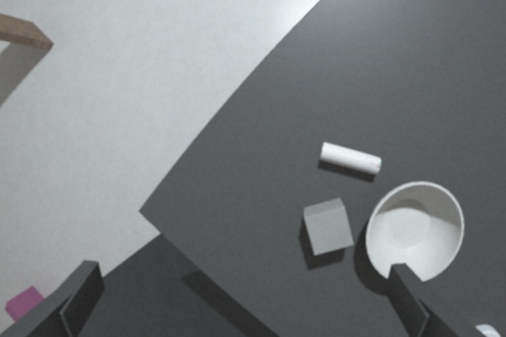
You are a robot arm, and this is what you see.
The lateral shift required before the jaws line up with the battery is 117 millimeters to the right.
Distance from the claw tips to the block is estimated at 254 millimeters.
The side of the gripper that the bowl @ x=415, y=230 is on is the right.
The forward offset of the battery from the gripper's fingertips along the gripper's axis is 251 millimeters.
The forward distance from the fingertips along the approach axis to the bowl is 238 millimeters.
Of pixel x=319, y=234 and pixel x=283, y=108, the fingers are closer to pixel x=319, y=234.
Compared with the fingertips, pixel x=314, y=209 sits off to the side by 78 millimeters to the right.
For the fingertips to be even with pixel x=314, y=209, the arm must advance 249 millimeters.
